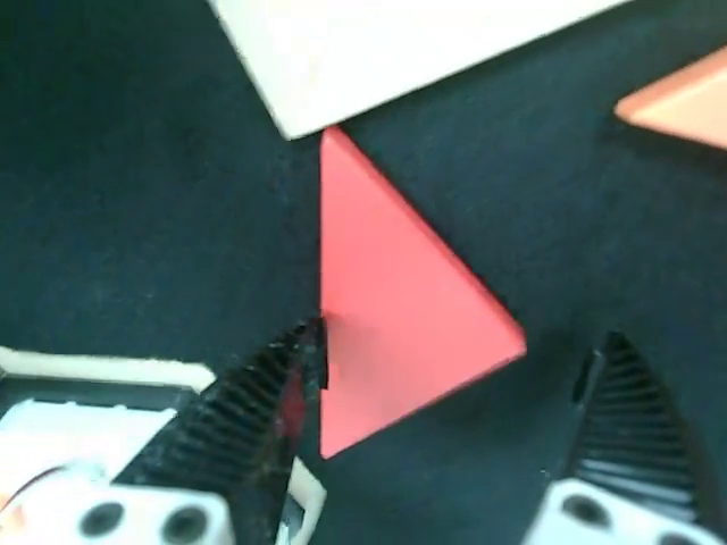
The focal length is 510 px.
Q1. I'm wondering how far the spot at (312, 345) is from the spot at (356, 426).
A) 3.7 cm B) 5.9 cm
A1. A)

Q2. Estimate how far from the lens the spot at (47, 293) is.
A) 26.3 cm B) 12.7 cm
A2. B)

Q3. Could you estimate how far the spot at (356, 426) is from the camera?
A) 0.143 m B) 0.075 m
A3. A)

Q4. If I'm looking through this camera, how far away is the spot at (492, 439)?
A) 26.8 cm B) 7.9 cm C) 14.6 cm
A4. C)

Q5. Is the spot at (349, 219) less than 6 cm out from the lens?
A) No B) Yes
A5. A)

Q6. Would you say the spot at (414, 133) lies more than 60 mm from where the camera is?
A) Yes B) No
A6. A)

